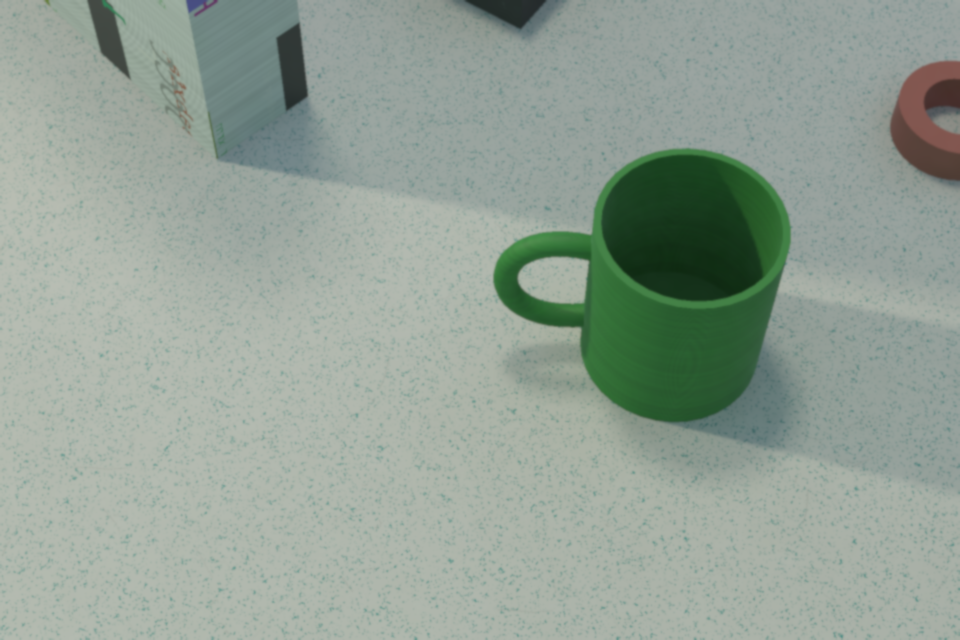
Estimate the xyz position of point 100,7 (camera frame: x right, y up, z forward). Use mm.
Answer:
(-167, 138, 746)

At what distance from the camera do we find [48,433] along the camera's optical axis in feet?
2.215

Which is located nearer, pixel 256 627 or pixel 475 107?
pixel 256 627

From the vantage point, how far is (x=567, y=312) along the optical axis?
0.679 m

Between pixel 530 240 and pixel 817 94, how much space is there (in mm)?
204

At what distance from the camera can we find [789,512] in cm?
65.9

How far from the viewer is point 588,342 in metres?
0.677

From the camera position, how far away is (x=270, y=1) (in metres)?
0.705

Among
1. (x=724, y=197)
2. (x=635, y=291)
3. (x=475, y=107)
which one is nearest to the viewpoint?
(x=635, y=291)

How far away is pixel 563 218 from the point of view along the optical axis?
735 millimetres

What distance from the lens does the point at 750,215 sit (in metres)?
0.660

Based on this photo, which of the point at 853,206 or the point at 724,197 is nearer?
the point at 724,197

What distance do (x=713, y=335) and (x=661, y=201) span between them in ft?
0.234

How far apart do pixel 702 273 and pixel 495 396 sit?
0.103 metres

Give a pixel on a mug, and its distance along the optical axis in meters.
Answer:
(675, 252), 0.703 meters

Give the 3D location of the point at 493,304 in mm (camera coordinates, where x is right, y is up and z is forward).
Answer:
(6, 7, 710)

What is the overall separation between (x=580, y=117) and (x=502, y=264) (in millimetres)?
140

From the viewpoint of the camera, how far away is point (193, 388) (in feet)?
2.254
